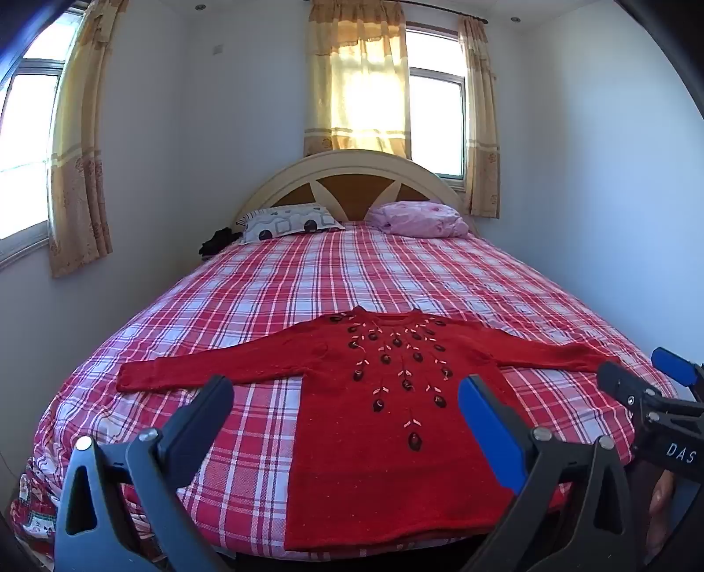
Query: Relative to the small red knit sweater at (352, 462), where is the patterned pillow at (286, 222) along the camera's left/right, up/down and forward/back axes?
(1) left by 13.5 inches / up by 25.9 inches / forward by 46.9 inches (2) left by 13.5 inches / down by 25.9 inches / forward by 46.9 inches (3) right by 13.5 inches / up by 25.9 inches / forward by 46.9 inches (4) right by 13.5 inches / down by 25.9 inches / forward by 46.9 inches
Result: 1
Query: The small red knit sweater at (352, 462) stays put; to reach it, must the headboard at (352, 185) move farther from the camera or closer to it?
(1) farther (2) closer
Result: 2
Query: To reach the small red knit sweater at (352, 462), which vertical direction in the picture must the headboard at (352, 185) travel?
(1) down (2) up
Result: 1
